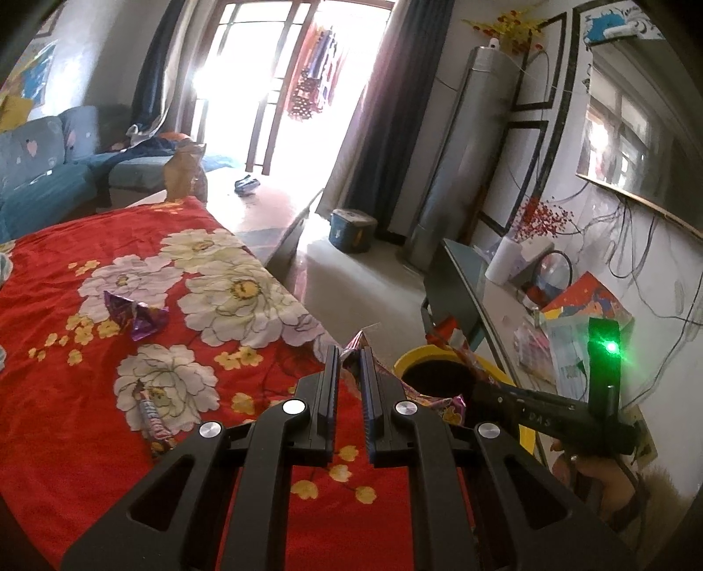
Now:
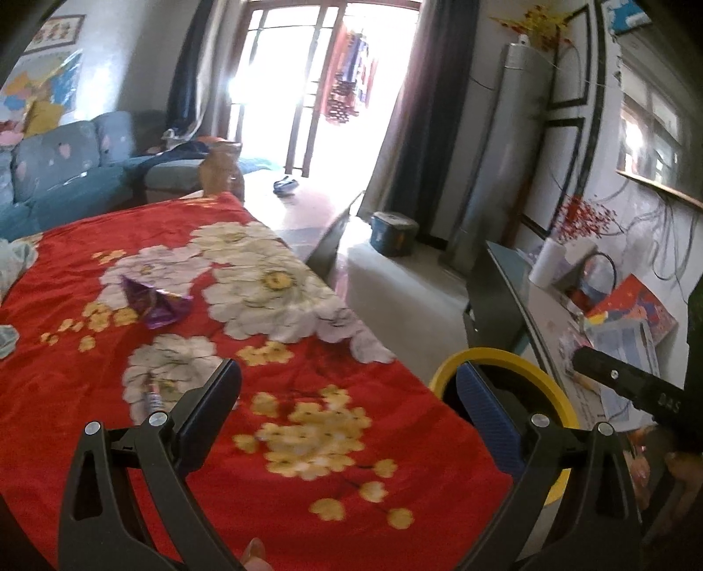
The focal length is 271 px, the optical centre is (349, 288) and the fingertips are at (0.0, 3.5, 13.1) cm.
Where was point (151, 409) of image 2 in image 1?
[147, 415]
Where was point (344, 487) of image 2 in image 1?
[317, 471]
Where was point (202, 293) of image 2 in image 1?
[177, 303]
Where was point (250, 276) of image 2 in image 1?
[219, 285]
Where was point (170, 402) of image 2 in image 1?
[160, 407]
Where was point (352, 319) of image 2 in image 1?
[313, 324]
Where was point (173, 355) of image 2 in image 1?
[158, 364]
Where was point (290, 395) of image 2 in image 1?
[263, 395]
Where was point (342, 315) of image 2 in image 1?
[304, 321]
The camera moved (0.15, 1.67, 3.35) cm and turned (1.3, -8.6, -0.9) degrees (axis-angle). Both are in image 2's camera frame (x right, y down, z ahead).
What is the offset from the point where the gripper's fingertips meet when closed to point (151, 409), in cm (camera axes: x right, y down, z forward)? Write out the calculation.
Same point in image 1: (147, 415)
Lens distortion: too large to triangulate
Depth ≈ 15.3 cm
Right of the camera ≈ -15.5 cm
Down from the camera ≈ 9.4 cm
From the fingertips = (right, down, depth) − fingertips = (-15.5, 9.4, 15.3) − (0.0, 3.5, 13.1) = (-15.5, 5.9, 2.2) cm
Between the fingers? no
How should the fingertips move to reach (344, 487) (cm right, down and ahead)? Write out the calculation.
Same point in image 1: (317, 471)
Lens distortion: too large to triangulate
Depth ≈ 14.3 cm
Right of the camera ≈ -0.3 cm
Down from the camera ≈ 13.2 cm
From the fingertips = (right, down, depth) − fingertips = (-0.3, 13.2, 14.3) − (0.0, 3.5, 13.1) = (-0.3, 9.7, 1.2) cm
Between the fingers? no
